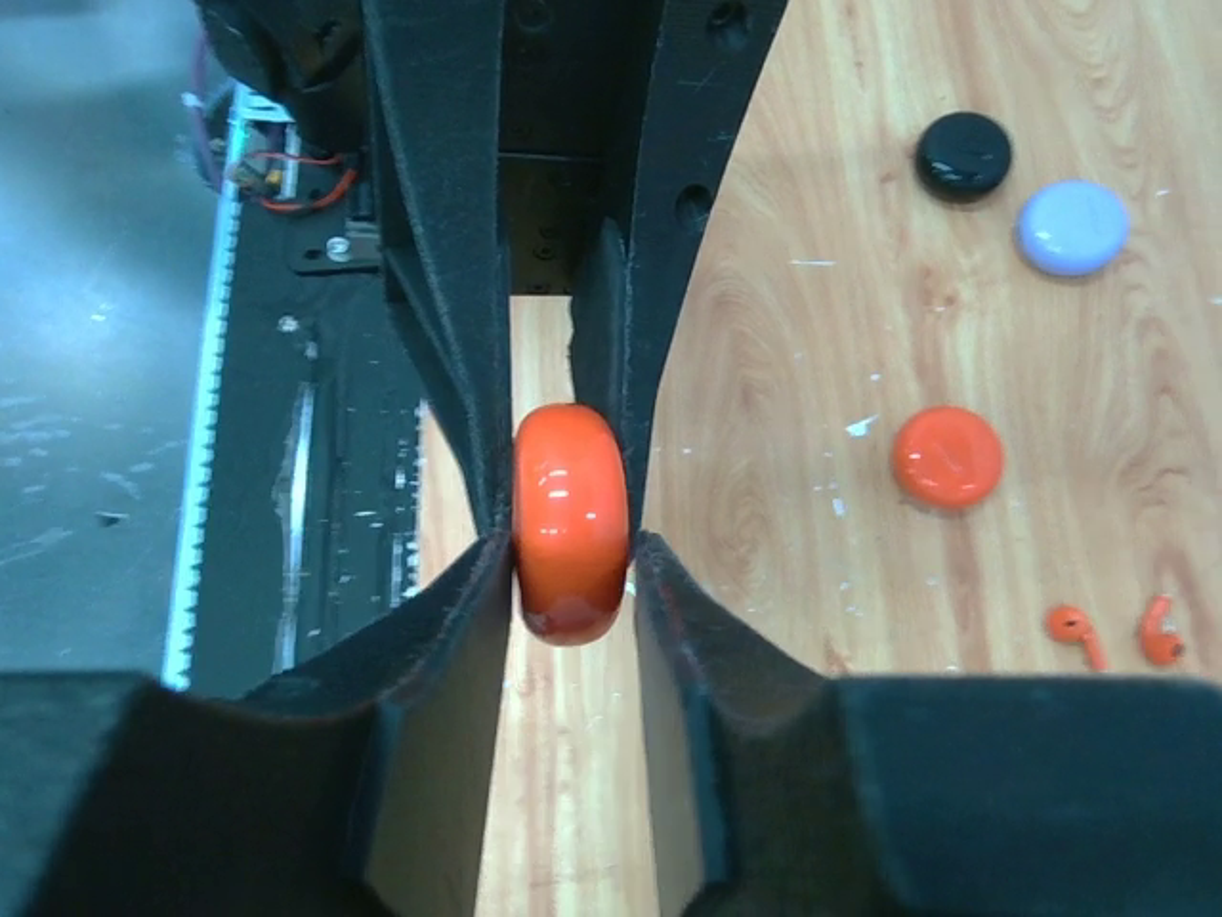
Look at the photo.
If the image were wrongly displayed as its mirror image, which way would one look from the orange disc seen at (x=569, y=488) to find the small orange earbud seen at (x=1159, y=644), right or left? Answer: left
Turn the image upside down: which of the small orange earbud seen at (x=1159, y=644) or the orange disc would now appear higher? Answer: the small orange earbud
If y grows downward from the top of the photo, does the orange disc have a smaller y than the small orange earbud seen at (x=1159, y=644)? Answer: yes
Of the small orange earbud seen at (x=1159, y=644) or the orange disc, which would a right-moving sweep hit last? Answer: the small orange earbud
